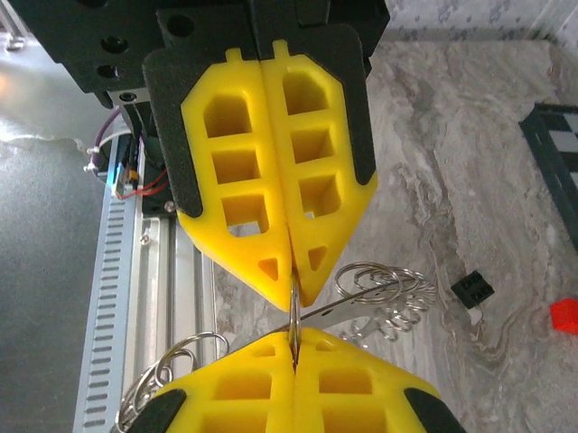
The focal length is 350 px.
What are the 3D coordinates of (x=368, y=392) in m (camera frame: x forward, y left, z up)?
(0.070, -0.016, -0.035)

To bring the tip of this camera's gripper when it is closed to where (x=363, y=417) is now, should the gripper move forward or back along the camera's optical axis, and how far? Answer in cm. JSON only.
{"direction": "back", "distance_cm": 3.4}

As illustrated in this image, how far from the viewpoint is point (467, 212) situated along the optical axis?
47.9cm

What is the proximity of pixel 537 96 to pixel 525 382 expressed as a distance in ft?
1.665

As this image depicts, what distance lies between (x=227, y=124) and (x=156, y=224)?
371 millimetres

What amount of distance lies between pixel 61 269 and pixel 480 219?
1.714ft

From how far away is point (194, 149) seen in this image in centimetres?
8.1

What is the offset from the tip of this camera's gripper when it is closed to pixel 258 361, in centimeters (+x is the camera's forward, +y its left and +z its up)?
(-1.9, 0.8, 0.5)

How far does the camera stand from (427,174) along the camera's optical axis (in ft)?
1.664

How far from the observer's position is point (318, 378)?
0.068 meters

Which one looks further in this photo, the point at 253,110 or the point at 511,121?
the point at 511,121

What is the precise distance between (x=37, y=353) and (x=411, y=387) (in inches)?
15.93

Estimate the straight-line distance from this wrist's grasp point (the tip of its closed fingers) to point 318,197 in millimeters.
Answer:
42

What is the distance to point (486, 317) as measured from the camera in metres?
0.403

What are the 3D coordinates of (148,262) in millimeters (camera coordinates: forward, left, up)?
(403, 162, -52)

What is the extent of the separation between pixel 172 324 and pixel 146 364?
45 millimetres

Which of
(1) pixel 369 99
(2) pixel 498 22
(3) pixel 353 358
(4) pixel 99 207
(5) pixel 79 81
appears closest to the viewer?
(3) pixel 353 358

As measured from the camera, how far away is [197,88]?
0.262ft

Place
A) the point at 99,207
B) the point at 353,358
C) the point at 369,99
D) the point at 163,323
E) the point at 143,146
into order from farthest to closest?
the point at 369,99
the point at 143,146
the point at 99,207
the point at 163,323
the point at 353,358

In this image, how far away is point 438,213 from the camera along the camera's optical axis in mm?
474

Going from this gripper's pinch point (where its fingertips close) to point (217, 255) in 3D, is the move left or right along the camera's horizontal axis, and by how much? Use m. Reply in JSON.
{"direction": "left", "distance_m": 0.019}

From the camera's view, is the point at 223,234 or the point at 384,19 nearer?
the point at 223,234

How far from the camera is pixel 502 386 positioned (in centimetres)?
36.5

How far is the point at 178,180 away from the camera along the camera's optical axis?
81 millimetres

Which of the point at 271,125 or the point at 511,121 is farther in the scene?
the point at 511,121

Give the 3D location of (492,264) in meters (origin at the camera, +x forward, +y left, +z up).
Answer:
(0.439, -0.254, -0.060)

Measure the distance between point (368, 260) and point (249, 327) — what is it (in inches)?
6.35
